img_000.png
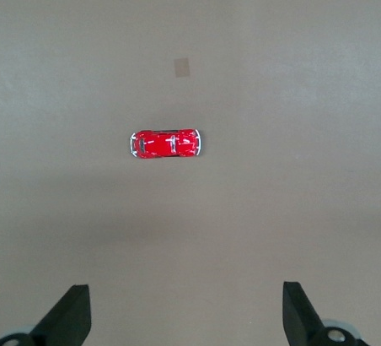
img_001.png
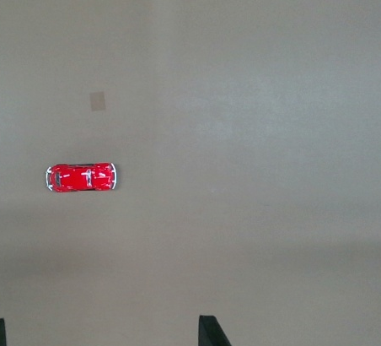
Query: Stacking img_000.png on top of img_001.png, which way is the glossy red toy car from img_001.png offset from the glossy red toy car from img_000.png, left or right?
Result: left
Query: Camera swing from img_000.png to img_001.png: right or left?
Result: right
